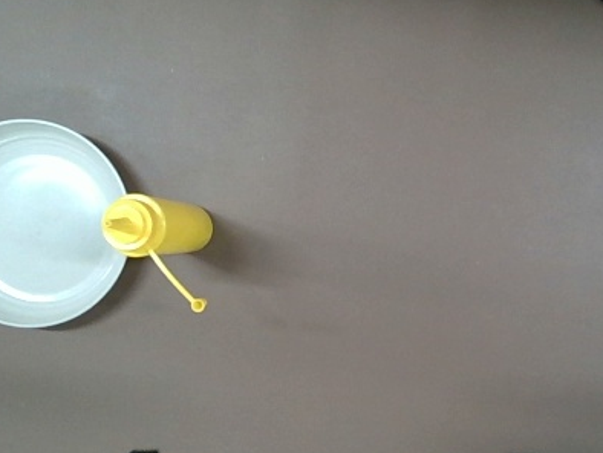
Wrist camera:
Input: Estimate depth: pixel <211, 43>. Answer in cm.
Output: It's about 60.3 centimeters away.
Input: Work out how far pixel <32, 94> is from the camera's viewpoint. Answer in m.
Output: That's 0.626 meters.
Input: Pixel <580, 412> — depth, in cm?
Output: Maybe 55.3 centimeters.
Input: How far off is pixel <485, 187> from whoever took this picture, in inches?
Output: The camera is 22.3 inches from pixel <485, 187>.
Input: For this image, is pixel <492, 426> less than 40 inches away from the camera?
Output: Yes.
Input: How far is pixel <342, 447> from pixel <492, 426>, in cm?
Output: They're about 15.2 centimeters apart.
